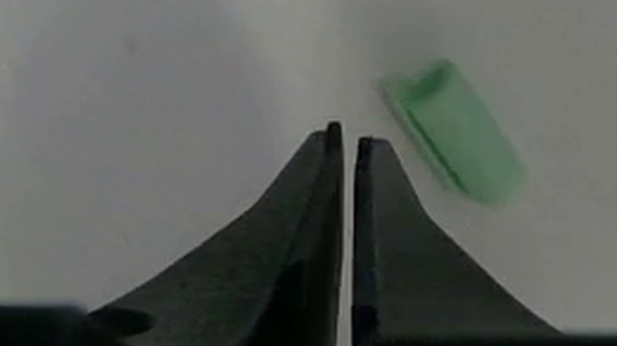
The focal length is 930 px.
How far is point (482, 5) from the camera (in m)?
0.271
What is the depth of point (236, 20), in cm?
25.6
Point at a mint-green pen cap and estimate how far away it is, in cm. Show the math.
Pixel: (435, 100)
Opposite edges: (416, 73), (501, 201)
Span in the image = sqrt((501 - 416)^2 + (201 - 73)^2) = 154 px
True span ≈ 4.4 cm
Depth = focal length * true span / span in the image = 930 * 4.4 / 154 = 26.6 cm
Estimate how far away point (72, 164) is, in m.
0.253
